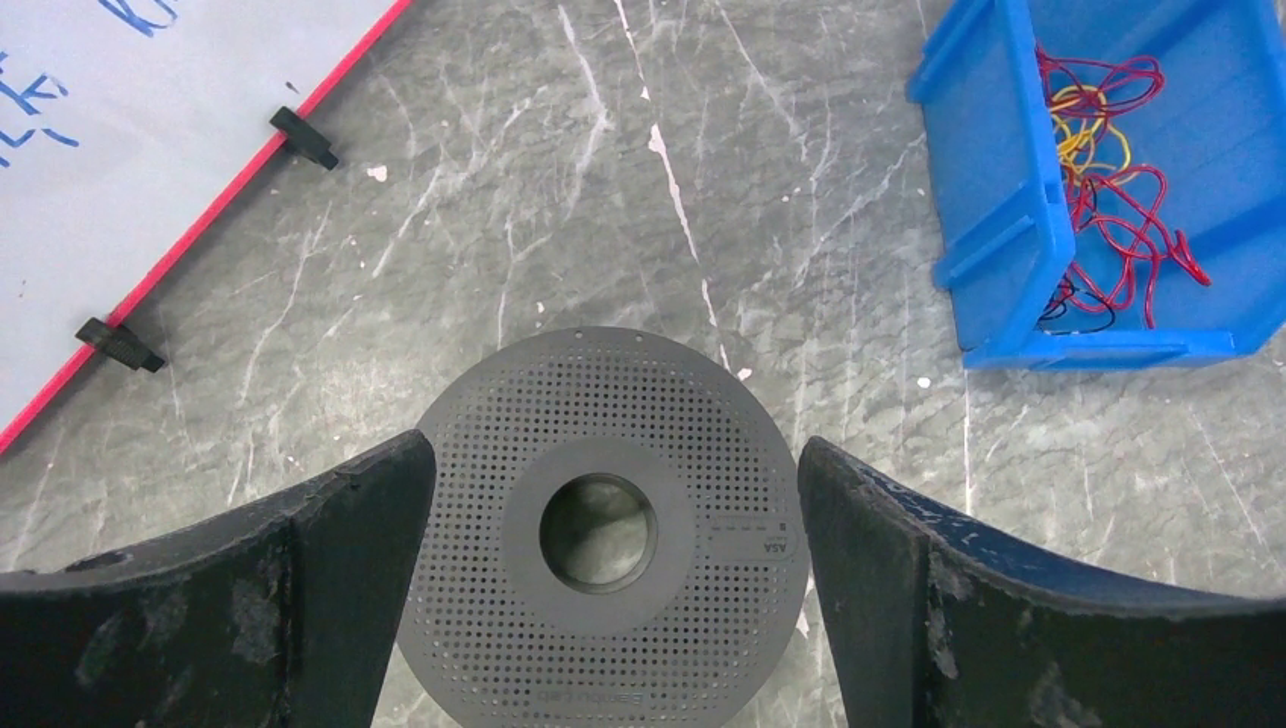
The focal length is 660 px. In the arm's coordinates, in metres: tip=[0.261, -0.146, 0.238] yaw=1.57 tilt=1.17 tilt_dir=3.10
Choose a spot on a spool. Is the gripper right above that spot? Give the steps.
Spool: pixel (604, 599)
Where the gripper would land: (594, 511)
Gap right in the image ≈ 0.004 m
Gap up in the image ≈ -0.043 m
Image right, in the arm's axes = (cos(yaw), sin(yaw)) = (cos(1.57), sin(1.57)) = (0.001, 1.000)
Image up, in the arm's axes = (-sin(yaw), cos(yaw)) = (-1.000, 0.001)
Move = gap right × image right + gap up × image up = 0.004 × (0.001, 1.000) + (-0.043) × (-1.000, 0.001) = (0.043, 0.004) m
Goal = tip + move = (0.261, -0.146) + (0.043, 0.004) = (0.304, -0.142) m
Length of the move = √(0.043² + 0.004²) = 0.043 m
Lined up (within 0.02 m)? 0.043 ≥ 0.02, so no
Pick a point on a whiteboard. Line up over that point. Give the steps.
Whiteboard: pixel (144, 82)
Where the gripper would land: (594, 511)
Gap right in the image ≈ -0.234 m
Gap up in the image ≈ 0.202 m
Image right, in the arm's axes = (cos(yaw), sin(yaw)) = (cos(1.57), sin(1.57)) = (0.001, 1.000)
Image up, in the arm's axes = (-sin(yaw), cos(yaw)) = (-1.000, 0.001)
Move = gap right × image right + gap up × image up = -0.234 × (0.001, 1.000) + 0.202 × (-1.000, 0.001) = (-0.202, -0.234) m
Goal = tip + move = (0.261, -0.146) + (-0.202, -0.234) = (0.059, -0.380) m
Length of the move = √((-0.202)² + (-0.234)²) = 0.309 m
Lined up to begin with (within 0.02 m)? 0.309 ≥ 0.02, so no
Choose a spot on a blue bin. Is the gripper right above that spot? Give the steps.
Blue bin: pixel (1207, 132)
Where the gripper would land: (594, 511)
Gap right in the image ≈ 0.348 m
Gap up in the image ≈ 0.214 m
Image right, in the arm's axes = (cos(yaw), sin(yaw)) = (cos(1.57), sin(1.57)) = (0.001, 1.000)
Image up, in the arm's axes = (-sin(yaw), cos(yaw)) = (-1.000, 0.001)
Move = gap right × image right + gap up × image up = 0.348 × (0.001, 1.000) + 0.214 × (-1.000, 0.001) = (-0.214, 0.348) m
Goal = tip + move = (0.261, -0.146) + (-0.214, 0.348) = (0.047, 0.202) m
Length of the move = √((-0.214)² + 0.348²) = 0.409 m
Lined up (within 0.02 m)? 0.409 ≥ 0.02, so no
